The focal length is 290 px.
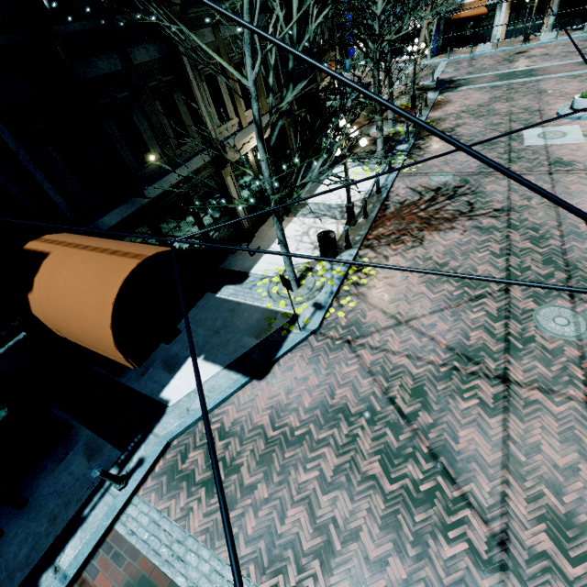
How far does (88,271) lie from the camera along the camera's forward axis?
434 cm

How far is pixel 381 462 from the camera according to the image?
555 cm

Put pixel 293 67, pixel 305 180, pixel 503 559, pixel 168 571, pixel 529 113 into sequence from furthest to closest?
pixel 529 113 > pixel 305 180 > pixel 293 67 > pixel 168 571 > pixel 503 559

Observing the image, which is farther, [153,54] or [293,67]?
[153,54]

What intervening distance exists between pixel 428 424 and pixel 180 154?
9.77 meters

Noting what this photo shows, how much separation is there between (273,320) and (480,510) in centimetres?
590

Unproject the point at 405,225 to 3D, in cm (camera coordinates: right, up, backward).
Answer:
(414, 252, -1082)

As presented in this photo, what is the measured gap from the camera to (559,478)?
484 centimetres

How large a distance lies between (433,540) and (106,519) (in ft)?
19.6

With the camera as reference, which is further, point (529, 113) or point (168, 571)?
point (529, 113)

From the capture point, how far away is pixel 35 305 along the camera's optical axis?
493 centimetres

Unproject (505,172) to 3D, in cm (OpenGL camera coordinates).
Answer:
(97, 55, -134)

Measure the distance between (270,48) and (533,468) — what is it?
8447 mm

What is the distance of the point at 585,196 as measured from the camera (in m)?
9.78

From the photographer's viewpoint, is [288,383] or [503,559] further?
[288,383]

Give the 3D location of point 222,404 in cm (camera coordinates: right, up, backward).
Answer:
(-174, -270, -717)

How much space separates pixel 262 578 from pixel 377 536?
1.98 metres

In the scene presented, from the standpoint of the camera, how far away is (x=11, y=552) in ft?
18.7

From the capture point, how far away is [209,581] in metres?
4.86

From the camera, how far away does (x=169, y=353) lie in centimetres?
856

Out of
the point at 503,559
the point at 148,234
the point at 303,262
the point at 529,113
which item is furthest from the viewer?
the point at 529,113

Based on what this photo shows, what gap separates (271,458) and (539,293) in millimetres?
7667

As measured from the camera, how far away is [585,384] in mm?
5754
